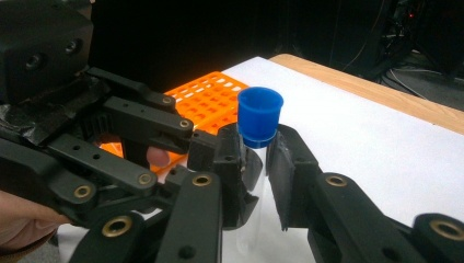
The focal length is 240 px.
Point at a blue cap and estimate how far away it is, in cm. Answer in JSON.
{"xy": [259, 100], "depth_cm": 7.3}
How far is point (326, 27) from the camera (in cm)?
140.4
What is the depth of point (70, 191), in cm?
9.6
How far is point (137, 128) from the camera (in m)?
0.140
